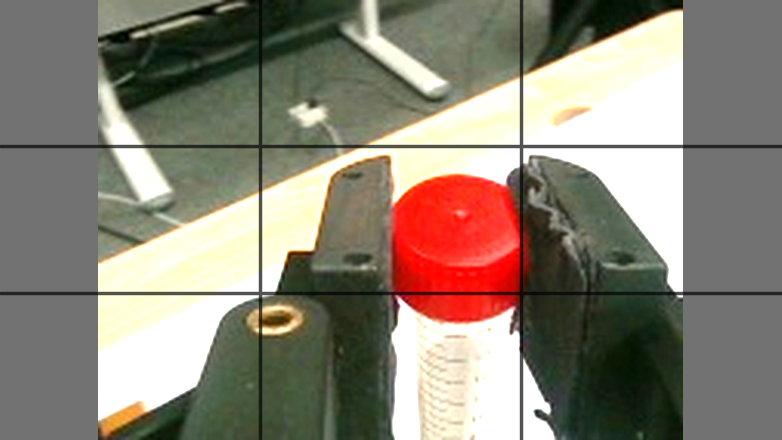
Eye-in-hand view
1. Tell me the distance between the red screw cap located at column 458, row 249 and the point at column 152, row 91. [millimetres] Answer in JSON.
{"value_mm": 1927}
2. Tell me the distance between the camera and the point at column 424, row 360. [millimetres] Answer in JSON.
{"value_mm": 107}
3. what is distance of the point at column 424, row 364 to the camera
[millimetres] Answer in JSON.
{"value_mm": 109}
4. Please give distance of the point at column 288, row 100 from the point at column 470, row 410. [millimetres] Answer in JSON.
{"value_mm": 1712}
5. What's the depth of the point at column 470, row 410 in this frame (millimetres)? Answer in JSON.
{"value_mm": 117}
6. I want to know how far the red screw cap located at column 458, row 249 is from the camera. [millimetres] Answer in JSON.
{"value_mm": 91}
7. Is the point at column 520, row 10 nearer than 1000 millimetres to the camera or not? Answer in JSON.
{"value": false}
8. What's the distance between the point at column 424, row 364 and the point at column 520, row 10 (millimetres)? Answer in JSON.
{"value_mm": 2128}
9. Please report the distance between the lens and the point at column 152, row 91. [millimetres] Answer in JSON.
{"value_mm": 1861}
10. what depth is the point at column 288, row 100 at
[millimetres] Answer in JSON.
{"value_mm": 1769}
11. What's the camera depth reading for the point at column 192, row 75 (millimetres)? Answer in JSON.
{"value_mm": 1921}
